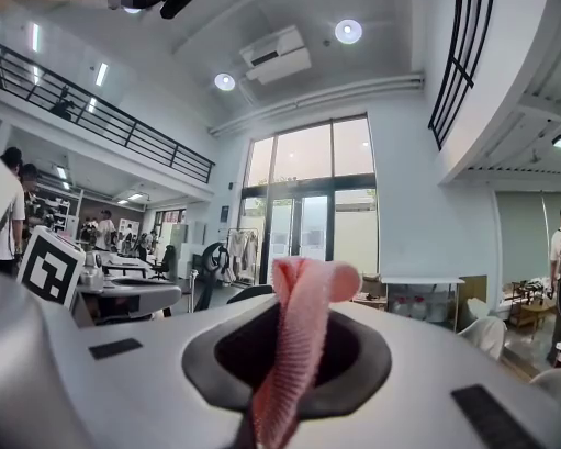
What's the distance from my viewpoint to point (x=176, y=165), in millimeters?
4116 millimeters.
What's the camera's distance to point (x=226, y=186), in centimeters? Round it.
472 centimeters.
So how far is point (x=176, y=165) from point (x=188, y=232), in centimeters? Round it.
198 centimeters.
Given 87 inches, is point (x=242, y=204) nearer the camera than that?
No.
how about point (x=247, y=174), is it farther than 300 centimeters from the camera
Yes.
